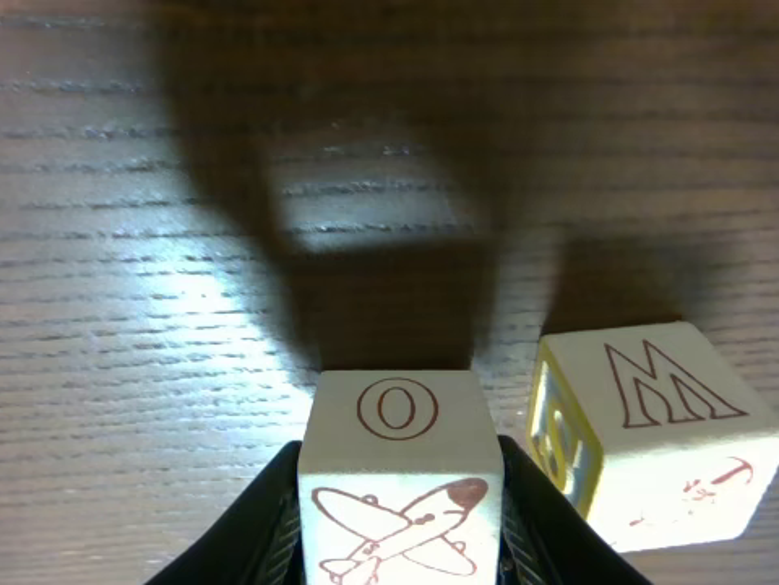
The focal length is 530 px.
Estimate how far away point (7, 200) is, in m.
0.08
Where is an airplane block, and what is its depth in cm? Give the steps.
Pixel: (401, 463)
Endpoints: (299, 477), (502, 477)
Apparent size = 502 - 299 = 203 px
Real size ≈ 3.0 cm
Depth = focal length × real size / apparent size = 530 × 3.0 / 203 = 7.8 cm
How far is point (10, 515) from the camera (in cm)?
11.9
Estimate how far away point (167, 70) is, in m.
0.07
